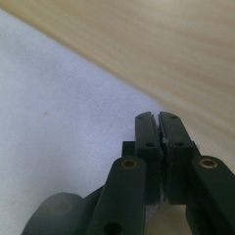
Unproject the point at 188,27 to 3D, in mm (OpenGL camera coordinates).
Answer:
(55, 69, -160)

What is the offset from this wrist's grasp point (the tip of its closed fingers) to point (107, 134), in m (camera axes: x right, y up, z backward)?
(-0.024, -0.003, -0.003)

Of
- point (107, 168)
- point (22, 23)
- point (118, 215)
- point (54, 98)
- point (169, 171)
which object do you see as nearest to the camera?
point (118, 215)

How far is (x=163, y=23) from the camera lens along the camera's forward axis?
0.549 feet

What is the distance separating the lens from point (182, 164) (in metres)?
0.074

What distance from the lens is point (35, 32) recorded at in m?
0.180

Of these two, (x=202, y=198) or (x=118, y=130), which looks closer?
(x=202, y=198)

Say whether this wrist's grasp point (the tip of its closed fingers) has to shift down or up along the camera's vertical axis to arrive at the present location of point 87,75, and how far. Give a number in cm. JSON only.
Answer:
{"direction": "up", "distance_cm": 3.5}

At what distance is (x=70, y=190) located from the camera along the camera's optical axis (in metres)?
0.100

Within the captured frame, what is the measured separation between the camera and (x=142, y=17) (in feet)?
0.576

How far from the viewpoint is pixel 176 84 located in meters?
0.141

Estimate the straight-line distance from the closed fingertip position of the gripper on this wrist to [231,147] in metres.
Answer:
0.048

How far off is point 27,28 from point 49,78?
0.204 feet

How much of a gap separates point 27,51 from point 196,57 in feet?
0.421

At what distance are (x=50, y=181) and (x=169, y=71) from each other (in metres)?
0.102

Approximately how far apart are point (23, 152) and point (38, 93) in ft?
0.140

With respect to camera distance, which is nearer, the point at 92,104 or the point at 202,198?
the point at 202,198

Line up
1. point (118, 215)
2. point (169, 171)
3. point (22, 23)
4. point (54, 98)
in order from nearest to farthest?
point (118, 215) → point (169, 171) → point (54, 98) → point (22, 23)

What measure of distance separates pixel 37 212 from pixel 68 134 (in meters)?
0.065

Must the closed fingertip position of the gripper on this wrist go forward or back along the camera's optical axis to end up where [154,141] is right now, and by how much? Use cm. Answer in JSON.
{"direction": "back", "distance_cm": 3.2}

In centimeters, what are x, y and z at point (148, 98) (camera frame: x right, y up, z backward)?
(2.1, 1.3, -14.1)

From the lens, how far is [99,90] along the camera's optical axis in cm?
13.6

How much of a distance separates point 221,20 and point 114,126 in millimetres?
120

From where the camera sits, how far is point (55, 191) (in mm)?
102

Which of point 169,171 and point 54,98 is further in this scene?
point 54,98

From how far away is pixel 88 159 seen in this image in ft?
0.351

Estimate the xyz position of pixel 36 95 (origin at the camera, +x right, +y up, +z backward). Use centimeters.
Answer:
(-5.3, 1.4, -14.5)
